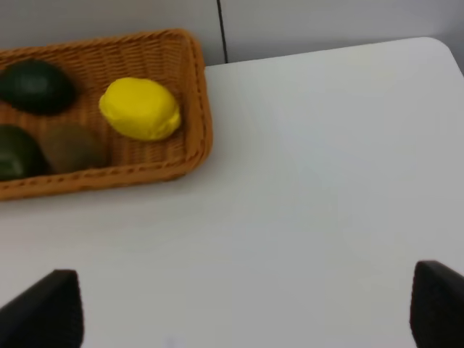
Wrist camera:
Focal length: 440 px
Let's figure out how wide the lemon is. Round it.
8 cm
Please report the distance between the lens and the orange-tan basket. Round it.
44 cm
